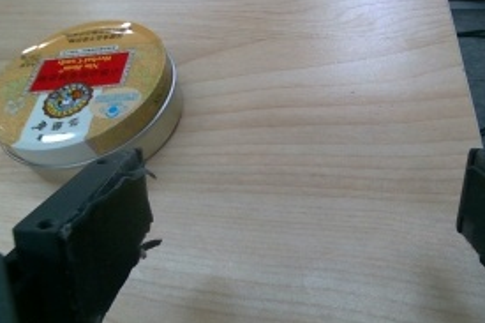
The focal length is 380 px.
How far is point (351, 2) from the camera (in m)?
0.20
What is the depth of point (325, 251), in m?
0.12
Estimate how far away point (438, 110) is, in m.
0.15
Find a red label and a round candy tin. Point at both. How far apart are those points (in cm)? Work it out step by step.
Red label: pixel (96, 71), depth ≈ 14.6 cm
Round candy tin: pixel (85, 99), depth ≈ 13.7 cm
Gap across the image ≈ 1.2 cm
Depth gap = 14.6 − 13.7 = 0.9 cm
Straight-line distance = √(gap across the image² + depth gap²) = √(1.2² + 0.9²) = 1.5 cm
